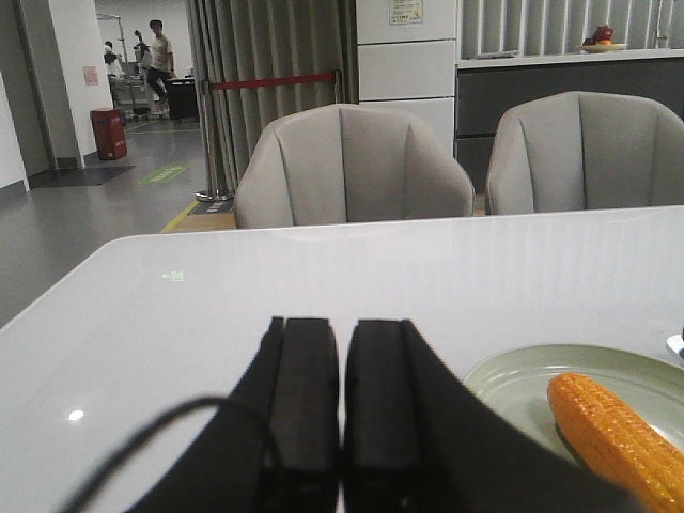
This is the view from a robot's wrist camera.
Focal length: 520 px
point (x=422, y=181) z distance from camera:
43.8 inches.
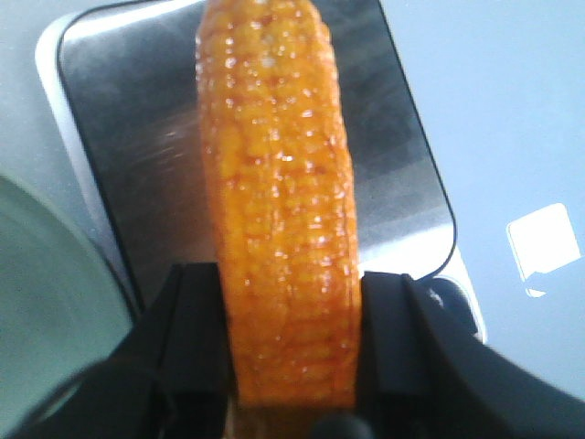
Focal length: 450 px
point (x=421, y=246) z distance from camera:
7.7 inches.
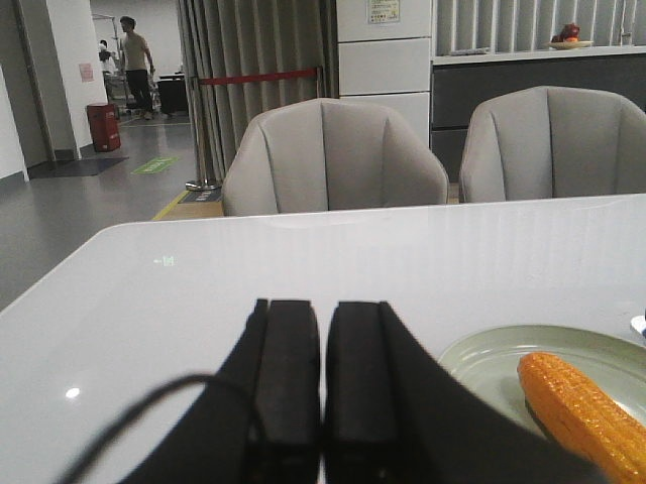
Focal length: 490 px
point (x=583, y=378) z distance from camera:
13.5 inches.
